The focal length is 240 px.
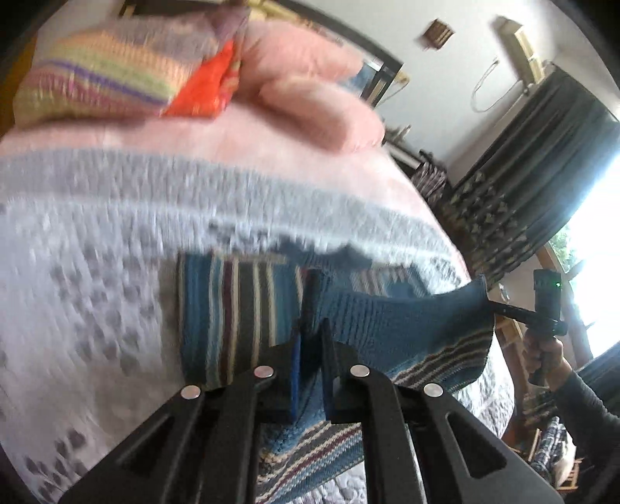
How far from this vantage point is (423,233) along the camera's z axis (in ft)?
2.413

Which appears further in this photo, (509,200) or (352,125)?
(509,200)

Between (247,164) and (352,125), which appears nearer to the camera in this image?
(247,164)

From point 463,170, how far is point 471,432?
288.4cm

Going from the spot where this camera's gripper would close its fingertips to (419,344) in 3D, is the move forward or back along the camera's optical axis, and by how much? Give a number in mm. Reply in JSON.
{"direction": "forward", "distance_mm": 59}

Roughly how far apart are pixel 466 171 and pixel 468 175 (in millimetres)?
59

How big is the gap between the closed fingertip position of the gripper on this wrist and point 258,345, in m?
0.145

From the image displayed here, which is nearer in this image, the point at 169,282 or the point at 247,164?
the point at 169,282

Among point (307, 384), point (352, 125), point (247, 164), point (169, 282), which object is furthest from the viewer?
point (352, 125)

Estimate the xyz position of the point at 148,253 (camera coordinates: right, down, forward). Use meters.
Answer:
(-0.204, -0.013, 0.251)

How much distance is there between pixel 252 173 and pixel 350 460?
52.2cm

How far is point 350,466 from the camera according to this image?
0.671ft

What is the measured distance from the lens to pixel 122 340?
0.582 ft

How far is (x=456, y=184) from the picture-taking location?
2.223 m

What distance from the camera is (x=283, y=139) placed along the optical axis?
0.644 meters

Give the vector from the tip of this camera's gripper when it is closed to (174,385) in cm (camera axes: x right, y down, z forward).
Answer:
(-13.1, 8.3, 5.0)

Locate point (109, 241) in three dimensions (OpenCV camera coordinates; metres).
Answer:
(-0.260, -0.029, 0.227)

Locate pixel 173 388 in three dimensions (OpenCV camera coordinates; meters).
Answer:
(-0.132, 0.120, 0.178)

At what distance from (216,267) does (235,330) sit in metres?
0.083

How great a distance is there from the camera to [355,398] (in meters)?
0.067

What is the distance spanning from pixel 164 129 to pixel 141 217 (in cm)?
29.5

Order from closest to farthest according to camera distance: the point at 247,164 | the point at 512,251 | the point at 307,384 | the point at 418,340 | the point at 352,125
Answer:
1. the point at 307,384
2. the point at 418,340
3. the point at 247,164
4. the point at 352,125
5. the point at 512,251

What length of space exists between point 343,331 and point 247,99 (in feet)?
2.798

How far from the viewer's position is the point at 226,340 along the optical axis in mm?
237

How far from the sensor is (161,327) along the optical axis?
0.688 feet

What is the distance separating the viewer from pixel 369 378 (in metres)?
0.072

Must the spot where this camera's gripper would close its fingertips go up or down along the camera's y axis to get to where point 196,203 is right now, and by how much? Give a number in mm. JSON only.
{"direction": "up", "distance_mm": 130}
